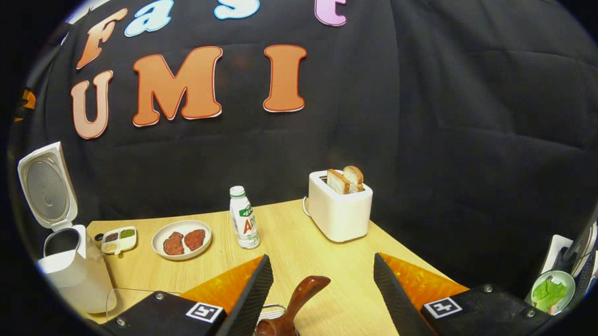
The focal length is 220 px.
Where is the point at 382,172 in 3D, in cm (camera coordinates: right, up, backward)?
(38.1, -2.5, -91.0)

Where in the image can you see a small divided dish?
(119, 240)

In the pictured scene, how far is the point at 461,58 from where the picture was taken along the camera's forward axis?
487mm

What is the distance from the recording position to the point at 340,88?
31.06 inches

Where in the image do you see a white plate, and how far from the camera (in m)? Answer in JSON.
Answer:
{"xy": [181, 239], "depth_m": 0.533}

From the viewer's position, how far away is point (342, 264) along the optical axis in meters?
0.434

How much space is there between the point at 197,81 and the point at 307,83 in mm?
414

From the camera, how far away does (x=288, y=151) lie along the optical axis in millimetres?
819

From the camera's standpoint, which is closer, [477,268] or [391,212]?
[477,268]

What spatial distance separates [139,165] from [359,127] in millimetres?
917

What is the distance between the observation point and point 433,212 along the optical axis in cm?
70.8

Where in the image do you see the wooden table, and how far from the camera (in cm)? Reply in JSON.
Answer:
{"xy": [350, 319], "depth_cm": 27.4}

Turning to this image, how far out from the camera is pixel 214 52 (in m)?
0.600

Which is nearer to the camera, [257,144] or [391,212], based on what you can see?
[257,144]

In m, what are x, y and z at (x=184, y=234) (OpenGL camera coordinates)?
(-0.369, -0.239, -0.569)

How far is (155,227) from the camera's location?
0.608m

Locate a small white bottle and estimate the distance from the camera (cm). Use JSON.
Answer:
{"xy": [244, 217], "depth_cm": 49.2}

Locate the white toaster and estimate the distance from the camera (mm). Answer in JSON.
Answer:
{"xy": [340, 208], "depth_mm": 477}

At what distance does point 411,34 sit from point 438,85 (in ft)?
1.027

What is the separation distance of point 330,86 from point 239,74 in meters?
0.361

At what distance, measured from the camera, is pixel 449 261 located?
62.4 cm

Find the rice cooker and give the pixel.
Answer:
(70, 276)
